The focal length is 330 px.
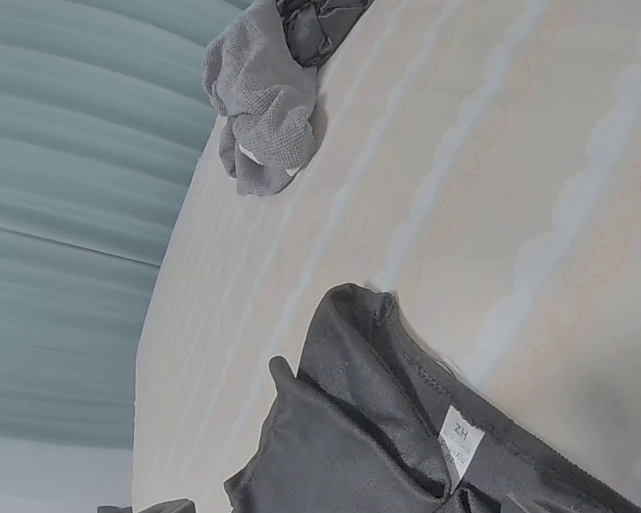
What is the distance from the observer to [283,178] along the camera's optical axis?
338 millimetres

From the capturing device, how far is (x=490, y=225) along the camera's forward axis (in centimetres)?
13.7

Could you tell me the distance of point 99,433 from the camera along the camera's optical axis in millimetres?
1935

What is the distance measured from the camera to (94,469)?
1830 mm

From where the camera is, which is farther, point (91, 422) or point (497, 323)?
point (91, 422)

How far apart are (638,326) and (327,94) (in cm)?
33.3

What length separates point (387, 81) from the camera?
9.81 inches

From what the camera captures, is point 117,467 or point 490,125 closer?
point 490,125

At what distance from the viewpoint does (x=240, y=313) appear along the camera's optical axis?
350 millimetres

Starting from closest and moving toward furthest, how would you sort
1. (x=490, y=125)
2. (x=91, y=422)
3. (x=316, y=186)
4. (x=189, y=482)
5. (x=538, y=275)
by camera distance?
(x=538, y=275)
(x=490, y=125)
(x=316, y=186)
(x=189, y=482)
(x=91, y=422)

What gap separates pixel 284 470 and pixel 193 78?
59.88 inches

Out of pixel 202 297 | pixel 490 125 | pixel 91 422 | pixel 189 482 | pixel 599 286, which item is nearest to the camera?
pixel 599 286

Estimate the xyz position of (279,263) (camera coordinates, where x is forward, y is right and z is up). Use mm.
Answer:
(302, -37, -6)

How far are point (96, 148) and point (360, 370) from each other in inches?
62.64

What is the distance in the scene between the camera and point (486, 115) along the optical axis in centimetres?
15.8

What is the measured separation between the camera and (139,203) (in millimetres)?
1464

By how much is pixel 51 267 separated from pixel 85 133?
26.15 inches

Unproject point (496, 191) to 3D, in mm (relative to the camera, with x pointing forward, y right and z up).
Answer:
(140, 77, 31)

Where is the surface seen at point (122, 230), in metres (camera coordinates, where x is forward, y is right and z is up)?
(1.484, -0.922, 0.156)

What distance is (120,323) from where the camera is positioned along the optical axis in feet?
5.496

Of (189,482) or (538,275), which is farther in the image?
(189,482)

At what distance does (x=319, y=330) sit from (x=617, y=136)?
0.543 ft

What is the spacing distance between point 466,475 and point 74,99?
1674 millimetres
